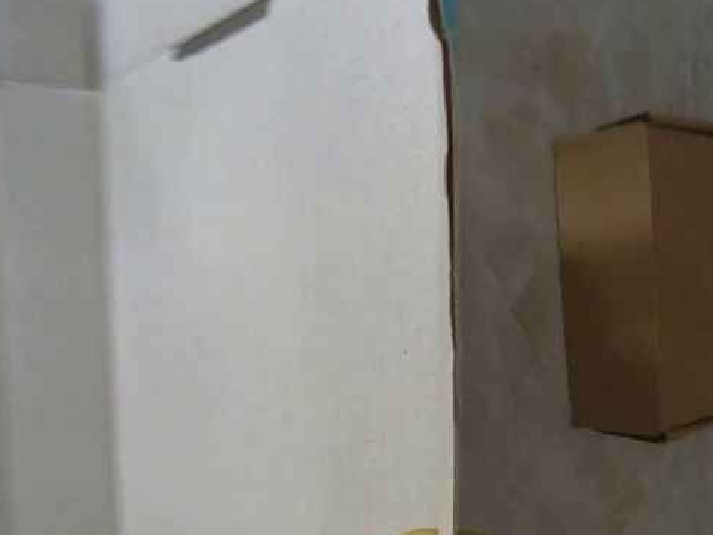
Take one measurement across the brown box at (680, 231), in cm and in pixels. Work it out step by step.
Real span: about 15.0 cm
Edges: (675, 118), (689, 431)
Span in the image = sqrt((689 - 675)^2 + (431 - 118)^2) = 313 px
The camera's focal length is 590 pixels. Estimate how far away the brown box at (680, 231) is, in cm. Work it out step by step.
Distance from the camera = focal length * real span / span in the image = 590 * 15.0 / 313 = 28.3 cm
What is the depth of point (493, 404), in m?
0.278
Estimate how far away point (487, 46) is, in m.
0.273
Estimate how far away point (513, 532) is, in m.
0.287
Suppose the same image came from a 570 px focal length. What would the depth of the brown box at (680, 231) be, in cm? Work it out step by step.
Distance from the camera = focal length * real span / span in the image = 570 * 15.0 / 313 = 27.3 cm
